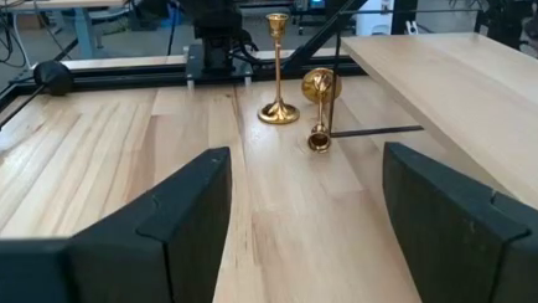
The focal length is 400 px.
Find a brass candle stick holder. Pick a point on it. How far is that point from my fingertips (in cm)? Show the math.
Where the fingertips would meet: pixel (310, 163), depth ≈ 11.0 cm
Brass candle stick holder: pixel (317, 87), depth ≈ 59.7 cm
Ahead = object depth - fingertip depth = 59.7 - 11.0 = 48.7 cm
Right of the fingertips ≈ 5.6 cm
Down from the fingertips ≈ -2.7 cm
Straight-line distance = √(ahead² + right² + down²) = √(48.7² + 5.6² + (-2.7)²) = 49.1 cm
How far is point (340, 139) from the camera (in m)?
0.578
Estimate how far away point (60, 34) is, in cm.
344.5
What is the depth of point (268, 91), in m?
0.740
